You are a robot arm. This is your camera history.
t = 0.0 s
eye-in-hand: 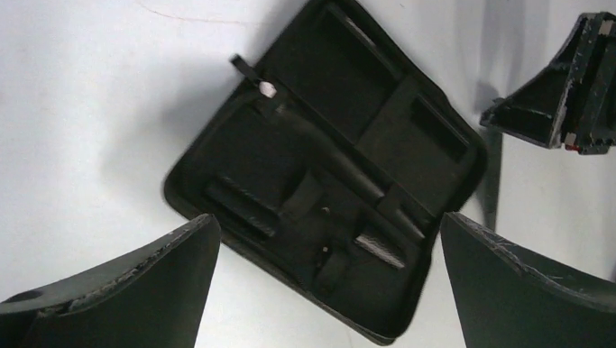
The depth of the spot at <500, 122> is thirty-four centimetres.
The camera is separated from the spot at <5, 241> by twenty-six centimetres.
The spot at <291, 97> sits thirty centimetres from the camera.
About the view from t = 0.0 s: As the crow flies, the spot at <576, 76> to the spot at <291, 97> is twenty-one centimetres.
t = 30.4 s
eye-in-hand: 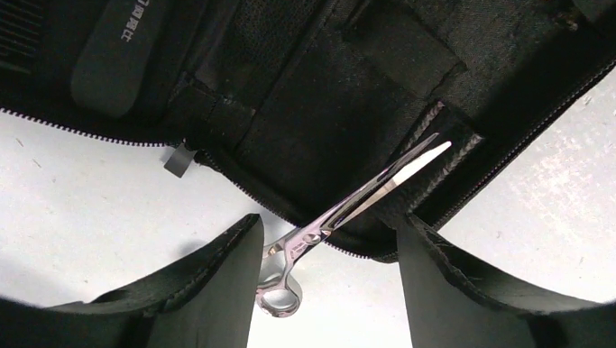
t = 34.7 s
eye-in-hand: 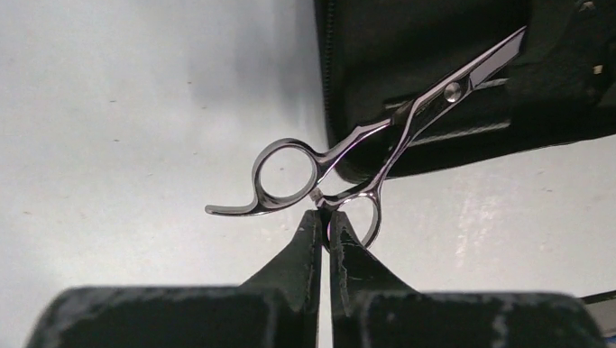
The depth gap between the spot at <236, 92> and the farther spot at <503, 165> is four centimetres.
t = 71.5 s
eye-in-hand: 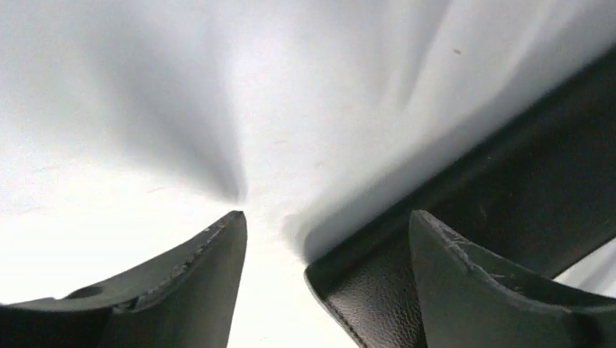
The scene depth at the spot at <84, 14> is ten centimetres.
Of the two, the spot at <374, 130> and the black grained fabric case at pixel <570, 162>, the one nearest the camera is the spot at <374, 130>.
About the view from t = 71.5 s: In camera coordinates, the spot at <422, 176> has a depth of nineteen centimetres.
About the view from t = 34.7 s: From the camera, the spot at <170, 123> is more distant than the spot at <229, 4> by two centimetres.
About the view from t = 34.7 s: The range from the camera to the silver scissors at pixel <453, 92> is fourteen centimetres.
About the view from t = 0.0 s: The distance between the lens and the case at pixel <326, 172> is thirty-one centimetres.
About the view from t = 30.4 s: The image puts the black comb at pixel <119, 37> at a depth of thirteen centimetres.
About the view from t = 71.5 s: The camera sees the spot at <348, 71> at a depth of fourteen centimetres.
